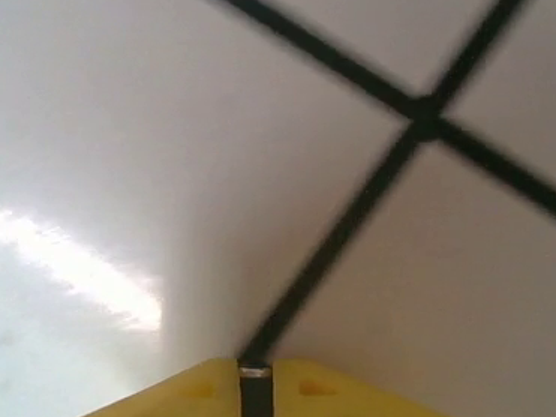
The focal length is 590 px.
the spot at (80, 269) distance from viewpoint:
9.3 cm
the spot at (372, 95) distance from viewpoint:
8.1 cm
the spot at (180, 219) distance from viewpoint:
8.9 cm
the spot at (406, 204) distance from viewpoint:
8.5 cm
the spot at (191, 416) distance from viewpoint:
7.3 cm
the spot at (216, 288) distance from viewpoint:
9.2 cm
